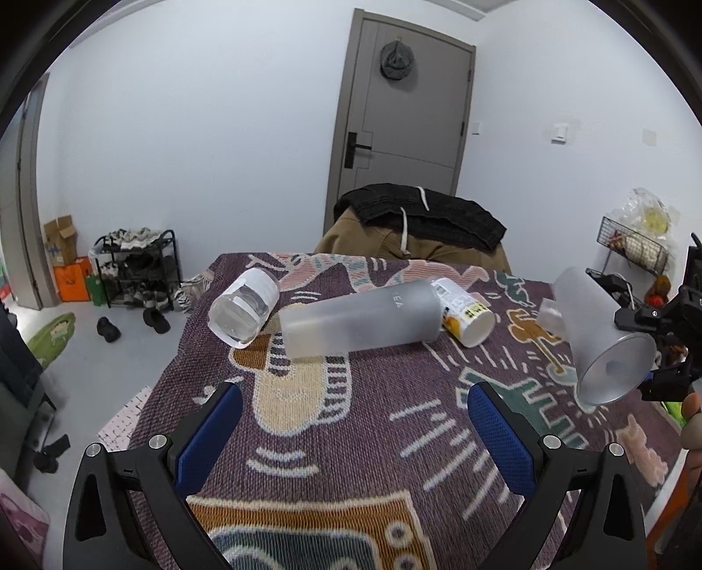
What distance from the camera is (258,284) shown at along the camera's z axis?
31.8 cm

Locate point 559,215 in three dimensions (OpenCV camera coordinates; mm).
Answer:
(906, -394, 887)

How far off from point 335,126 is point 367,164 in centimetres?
31.7

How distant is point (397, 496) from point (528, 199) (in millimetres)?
1392

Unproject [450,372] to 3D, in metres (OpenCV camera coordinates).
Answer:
(0.122, 0.085, 0.316)

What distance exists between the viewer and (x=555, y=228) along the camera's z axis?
0.918m

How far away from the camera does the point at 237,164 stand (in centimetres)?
137.4

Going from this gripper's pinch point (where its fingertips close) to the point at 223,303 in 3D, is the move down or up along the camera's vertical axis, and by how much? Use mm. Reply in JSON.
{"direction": "up", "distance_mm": 37}

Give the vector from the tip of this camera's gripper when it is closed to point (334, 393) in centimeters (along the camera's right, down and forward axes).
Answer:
(-1.9, 5.7, 14.0)

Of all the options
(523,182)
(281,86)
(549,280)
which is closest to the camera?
(549,280)

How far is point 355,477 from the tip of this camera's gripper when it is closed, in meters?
0.123

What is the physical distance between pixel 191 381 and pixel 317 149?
5.186ft

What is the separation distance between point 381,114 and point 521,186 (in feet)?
3.063

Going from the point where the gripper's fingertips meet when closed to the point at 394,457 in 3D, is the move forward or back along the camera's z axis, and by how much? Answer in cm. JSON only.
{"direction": "forward", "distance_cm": 8.0}

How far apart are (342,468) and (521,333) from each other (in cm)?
39.2

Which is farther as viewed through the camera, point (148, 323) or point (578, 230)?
point (148, 323)

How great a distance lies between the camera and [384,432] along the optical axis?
235mm

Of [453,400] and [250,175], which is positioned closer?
[453,400]

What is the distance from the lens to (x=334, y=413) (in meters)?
0.249

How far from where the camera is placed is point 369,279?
19.49 inches

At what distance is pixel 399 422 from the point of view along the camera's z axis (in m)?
0.246

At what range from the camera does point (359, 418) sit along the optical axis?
0.247 m

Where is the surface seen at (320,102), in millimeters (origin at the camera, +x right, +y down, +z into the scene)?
(-199, -1206, 1270)

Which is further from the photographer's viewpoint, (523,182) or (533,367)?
(523,182)

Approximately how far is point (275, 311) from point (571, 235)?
1.160 m

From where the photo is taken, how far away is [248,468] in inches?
7.12

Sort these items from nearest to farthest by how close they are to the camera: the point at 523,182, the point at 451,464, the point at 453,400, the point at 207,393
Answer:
the point at 451,464
the point at 207,393
the point at 453,400
the point at 523,182
